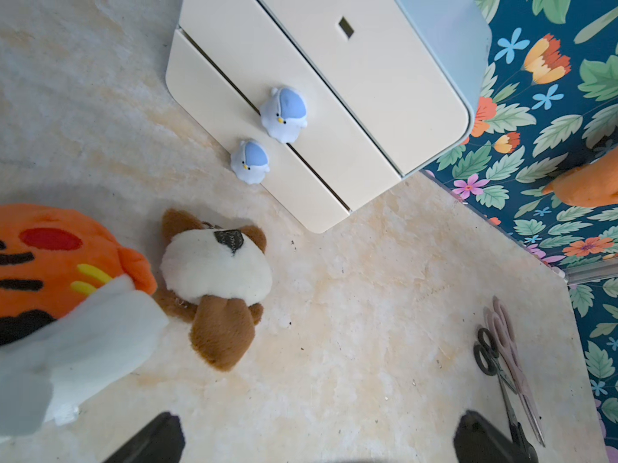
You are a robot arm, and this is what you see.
### Is the brown-and-white plush bear at (214, 264) positioned less than 270 millimeters from the arm's fingertips? Reply YES or NO.
YES

### Along the tool's pointing axis, how far past the tip is the orange plush at (15, 264), in millimetres?
43

### Determine the left-right offset of the orange plush at (15, 264) from the fingertips. (Unit: millimetres)
126 to the left

### From the end effector's own viewpoint, up or down to point at the orange plush at (15, 264)?
up

